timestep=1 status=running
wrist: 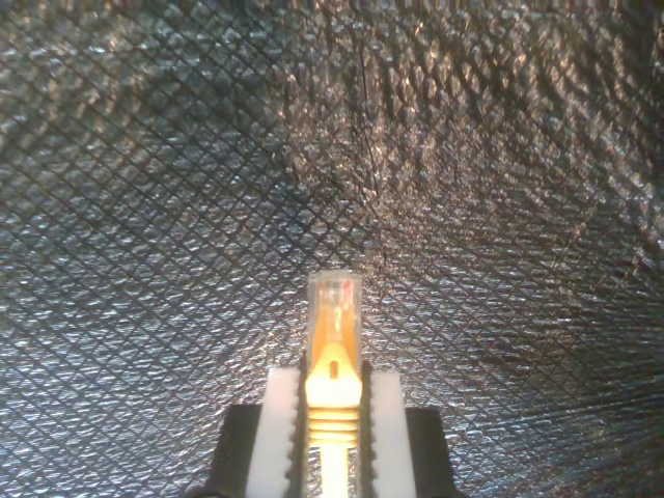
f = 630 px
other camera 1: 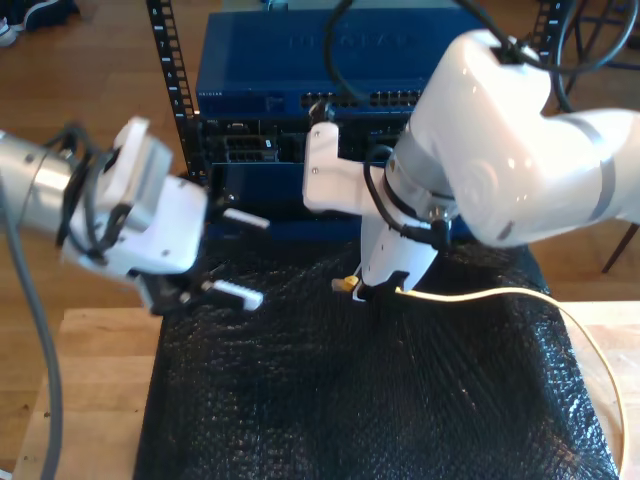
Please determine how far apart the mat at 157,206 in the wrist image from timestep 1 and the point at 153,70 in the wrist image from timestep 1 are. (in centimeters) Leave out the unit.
6.5
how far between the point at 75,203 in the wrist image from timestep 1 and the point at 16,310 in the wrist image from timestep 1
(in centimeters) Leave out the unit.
6.1
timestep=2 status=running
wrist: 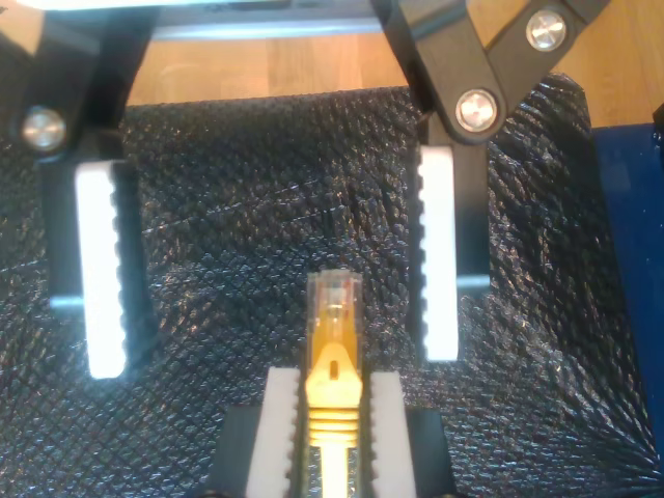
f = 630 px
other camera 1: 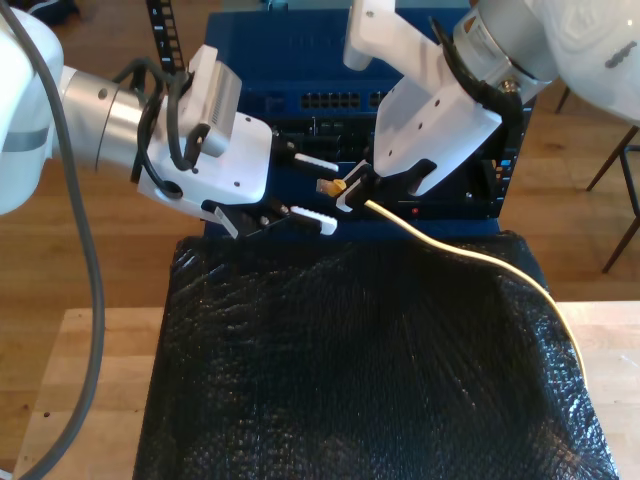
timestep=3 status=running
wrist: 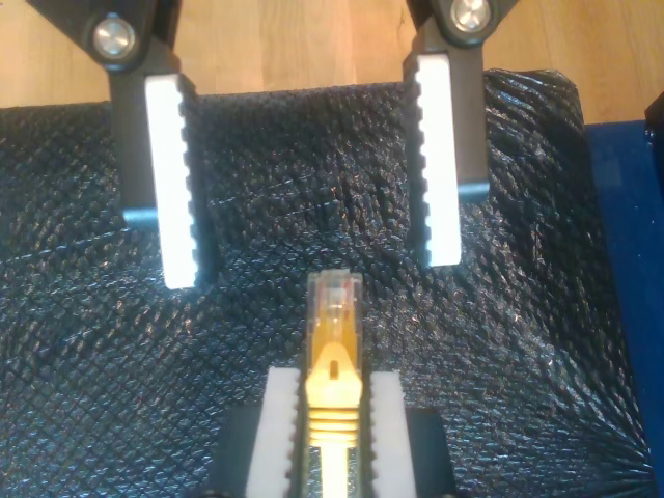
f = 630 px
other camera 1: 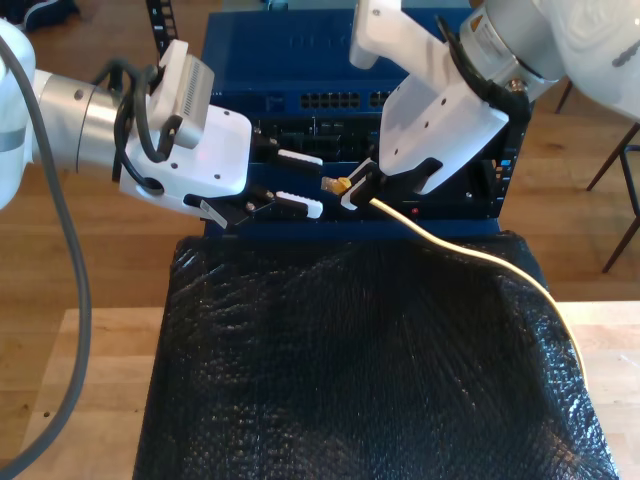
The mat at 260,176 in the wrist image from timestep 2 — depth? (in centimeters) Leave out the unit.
46.5
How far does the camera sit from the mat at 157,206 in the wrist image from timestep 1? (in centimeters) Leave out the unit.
31.3
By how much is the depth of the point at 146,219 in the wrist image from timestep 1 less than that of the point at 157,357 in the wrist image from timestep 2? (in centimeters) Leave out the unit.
12.4
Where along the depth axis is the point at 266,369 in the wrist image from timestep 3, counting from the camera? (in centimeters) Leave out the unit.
43.9
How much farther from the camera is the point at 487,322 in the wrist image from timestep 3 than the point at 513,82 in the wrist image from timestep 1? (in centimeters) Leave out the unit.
13.1
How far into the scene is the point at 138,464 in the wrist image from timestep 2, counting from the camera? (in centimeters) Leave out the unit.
42.2
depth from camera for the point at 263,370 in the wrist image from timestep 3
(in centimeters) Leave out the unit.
43.9
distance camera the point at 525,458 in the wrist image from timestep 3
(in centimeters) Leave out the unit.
43.5
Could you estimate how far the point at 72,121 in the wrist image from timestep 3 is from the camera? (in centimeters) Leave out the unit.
47.0
